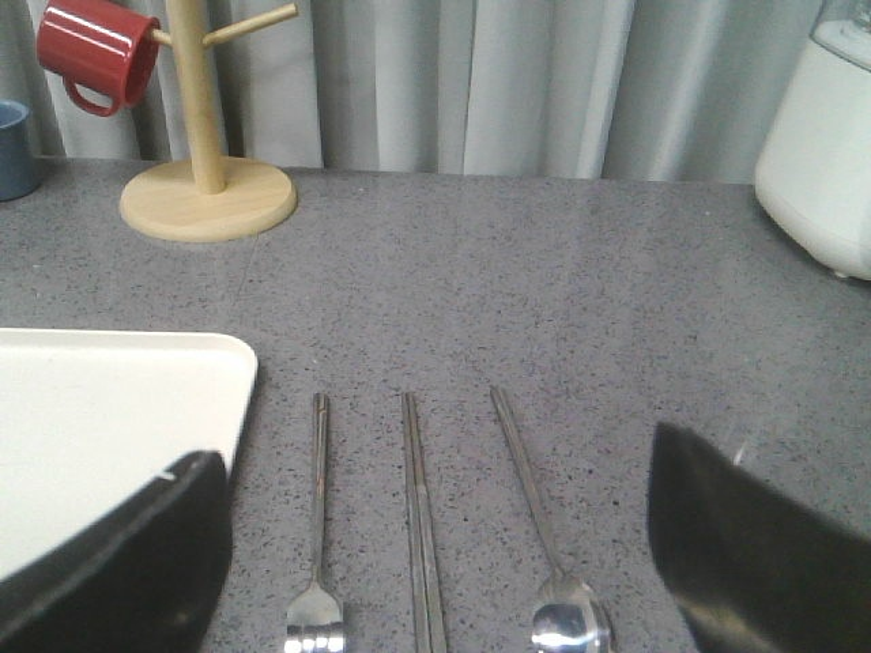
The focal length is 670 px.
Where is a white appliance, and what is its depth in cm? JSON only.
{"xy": [814, 159], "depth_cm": 53.7}
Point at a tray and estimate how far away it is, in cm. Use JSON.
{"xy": [101, 407], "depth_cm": 39.3}
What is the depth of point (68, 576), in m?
0.08
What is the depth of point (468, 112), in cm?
65.5
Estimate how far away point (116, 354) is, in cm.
42.9
